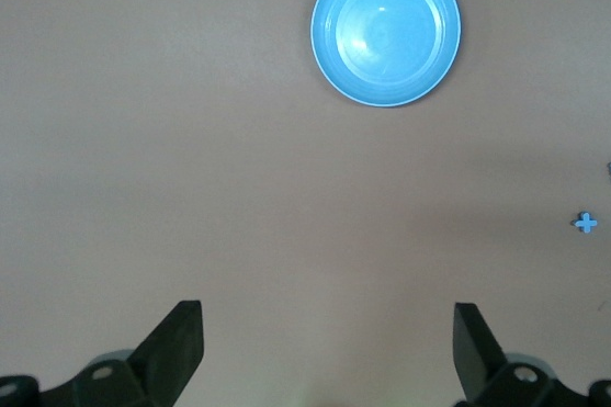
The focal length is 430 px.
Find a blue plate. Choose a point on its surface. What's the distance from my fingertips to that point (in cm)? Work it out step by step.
Where the fingertips would meet: pixel (327, 326), depth: about 16.4 cm
Blue plate: pixel (386, 19), depth: about 58.1 cm
Ahead = object depth - fingertip depth = 58.1 - 16.4 = 41.7 cm
Right of the fingertips: about 5.4 cm
Down from the fingertips: about -26.3 cm
Total distance = sqrt(ahead^2 + right^2 + down^2) = sqrt(41.7^2 + 5.4^2 + (-26.3)^2) = 49.6 cm
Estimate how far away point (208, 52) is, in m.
0.615
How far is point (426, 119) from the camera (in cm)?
60.2
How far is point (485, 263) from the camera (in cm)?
62.9
